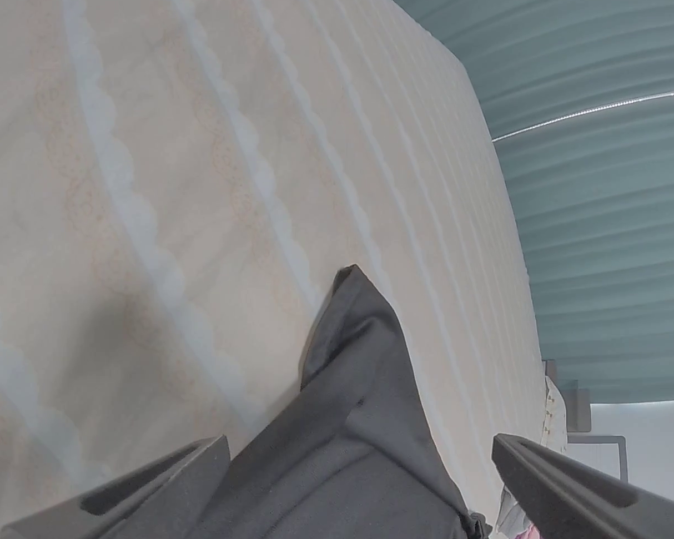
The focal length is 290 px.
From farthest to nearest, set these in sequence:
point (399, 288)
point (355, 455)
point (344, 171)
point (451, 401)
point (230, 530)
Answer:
point (451, 401) > point (399, 288) > point (344, 171) > point (355, 455) > point (230, 530)

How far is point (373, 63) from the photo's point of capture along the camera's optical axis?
0.32 m

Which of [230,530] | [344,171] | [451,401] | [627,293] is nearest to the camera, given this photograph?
[230,530]

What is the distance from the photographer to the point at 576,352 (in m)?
1.31

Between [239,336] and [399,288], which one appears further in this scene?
[399,288]

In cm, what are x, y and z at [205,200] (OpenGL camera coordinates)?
(-6.8, 3.6, -14.1)

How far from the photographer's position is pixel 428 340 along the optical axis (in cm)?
28.4

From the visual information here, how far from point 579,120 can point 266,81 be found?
4.845 feet

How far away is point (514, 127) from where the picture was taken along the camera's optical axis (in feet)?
3.81

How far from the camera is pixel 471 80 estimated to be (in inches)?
46.97

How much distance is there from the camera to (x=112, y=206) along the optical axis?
10.8 cm

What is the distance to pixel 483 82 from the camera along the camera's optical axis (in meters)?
1.16

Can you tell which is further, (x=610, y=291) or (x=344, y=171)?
(x=610, y=291)

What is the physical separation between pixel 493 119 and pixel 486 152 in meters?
0.61

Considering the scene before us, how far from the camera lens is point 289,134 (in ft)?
0.64

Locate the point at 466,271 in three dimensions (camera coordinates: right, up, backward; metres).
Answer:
(0.197, 0.000, -0.414)

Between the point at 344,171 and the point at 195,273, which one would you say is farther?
the point at 344,171

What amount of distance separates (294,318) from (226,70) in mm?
165

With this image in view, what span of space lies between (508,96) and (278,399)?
156.5 centimetres

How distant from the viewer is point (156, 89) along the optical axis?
0.420 ft

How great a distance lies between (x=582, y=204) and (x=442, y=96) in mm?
1078

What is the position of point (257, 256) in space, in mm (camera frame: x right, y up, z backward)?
(-44, 8, -159)

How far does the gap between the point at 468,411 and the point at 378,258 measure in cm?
26.7
